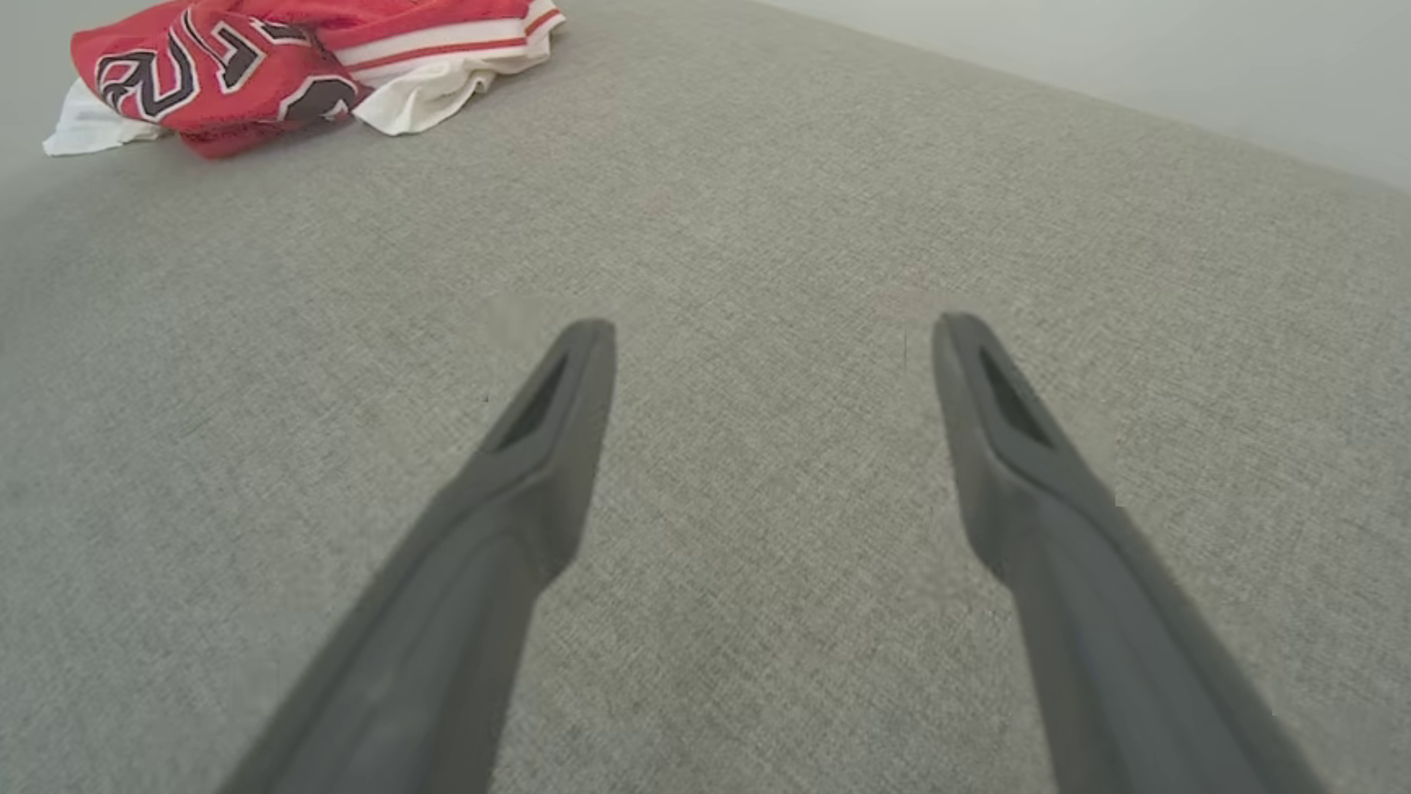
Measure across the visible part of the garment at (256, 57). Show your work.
True span ≈ 20.8 cm
Opposite edges: (83, 80), (561, 19)
Span in the image = √((561 - 83)² + (80 - 19)²) = 482 px
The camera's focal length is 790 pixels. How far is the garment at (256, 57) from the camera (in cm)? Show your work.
Distance = focal length × true span / span in the image = 790 × 20.8 / 482 = 34.1 cm
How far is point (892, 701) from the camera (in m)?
0.154
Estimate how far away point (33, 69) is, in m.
0.797
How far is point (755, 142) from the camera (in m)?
0.313
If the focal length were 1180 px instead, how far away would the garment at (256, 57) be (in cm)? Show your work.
Distance = focal length × true span / span in the image = 1180 × 20.8 / 482 = 50.9 cm
